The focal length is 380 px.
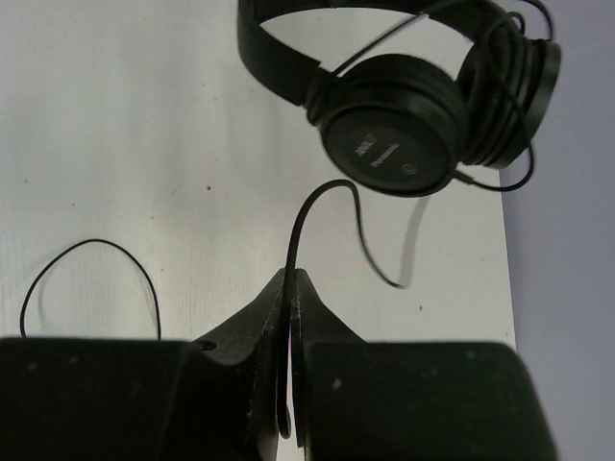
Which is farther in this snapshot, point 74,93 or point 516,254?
point 516,254

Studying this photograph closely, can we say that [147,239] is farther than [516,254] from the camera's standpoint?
No

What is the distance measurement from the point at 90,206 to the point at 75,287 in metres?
0.072

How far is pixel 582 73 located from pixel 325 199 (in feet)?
1.434

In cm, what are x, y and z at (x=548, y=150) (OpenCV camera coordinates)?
(38.0, -13.6, 58.9)

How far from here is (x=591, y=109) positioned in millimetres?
537

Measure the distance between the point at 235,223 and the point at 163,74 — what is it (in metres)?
0.166

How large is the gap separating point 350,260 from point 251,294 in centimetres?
13.6

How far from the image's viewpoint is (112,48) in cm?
35.4

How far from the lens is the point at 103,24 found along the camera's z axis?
1.152 feet

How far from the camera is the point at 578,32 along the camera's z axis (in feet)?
1.803

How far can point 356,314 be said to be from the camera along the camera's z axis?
1.532ft

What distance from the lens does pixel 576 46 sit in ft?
1.813

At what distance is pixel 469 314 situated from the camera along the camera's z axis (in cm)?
57.4

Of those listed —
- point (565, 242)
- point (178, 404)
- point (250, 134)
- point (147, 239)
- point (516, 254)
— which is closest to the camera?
point (178, 404)

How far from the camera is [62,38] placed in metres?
0.333

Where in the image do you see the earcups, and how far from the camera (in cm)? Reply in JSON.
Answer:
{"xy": [389, 134], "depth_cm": 16.5}

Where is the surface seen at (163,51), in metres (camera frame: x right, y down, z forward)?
(-0.146, -0.187, 0.378)

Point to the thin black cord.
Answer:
[296,230]
